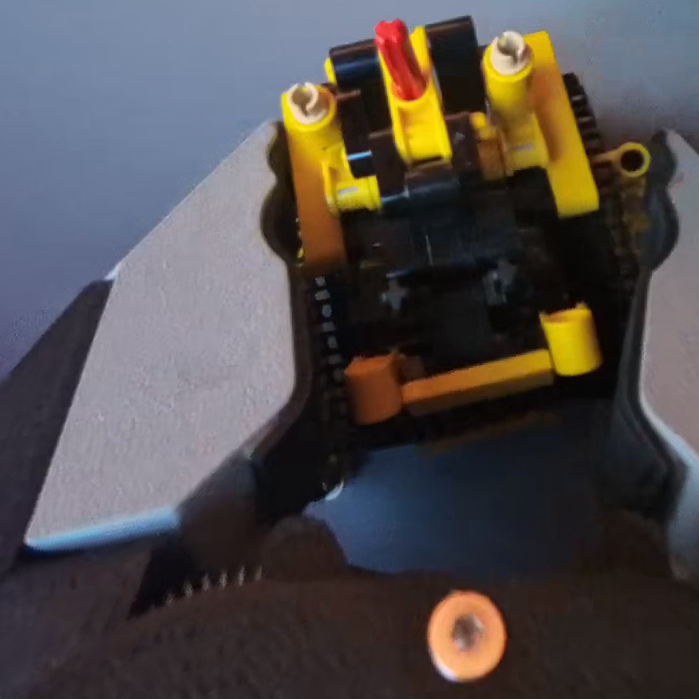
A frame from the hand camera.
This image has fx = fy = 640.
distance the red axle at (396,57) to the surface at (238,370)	0.05 m
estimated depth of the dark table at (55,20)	0.18 m
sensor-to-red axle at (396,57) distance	0.10 m
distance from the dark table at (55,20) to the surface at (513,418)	0.17 m
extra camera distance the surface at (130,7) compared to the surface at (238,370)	0.10 m
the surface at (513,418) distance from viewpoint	0.12 m
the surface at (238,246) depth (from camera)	0.10 m
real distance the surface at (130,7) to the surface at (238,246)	0.12 m
